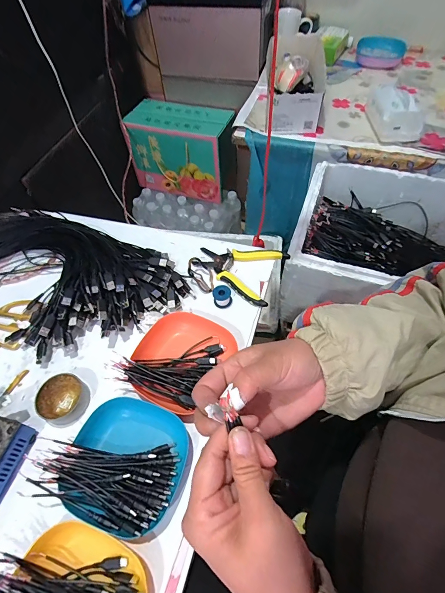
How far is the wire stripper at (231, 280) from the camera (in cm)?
56.5
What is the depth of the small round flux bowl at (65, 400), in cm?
44.6
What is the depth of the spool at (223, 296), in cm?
52.3
